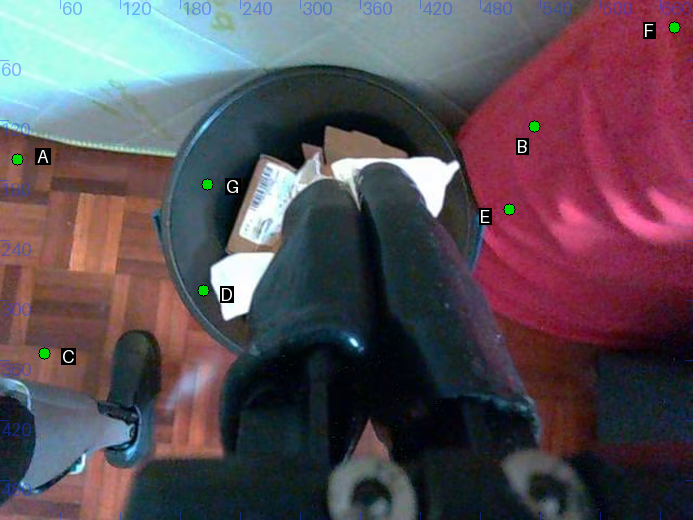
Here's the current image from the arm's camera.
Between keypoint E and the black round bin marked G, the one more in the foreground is keypoint E.
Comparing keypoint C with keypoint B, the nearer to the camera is keypoint B.
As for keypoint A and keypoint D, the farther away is keypoint A.
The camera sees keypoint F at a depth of 20.0 cm.
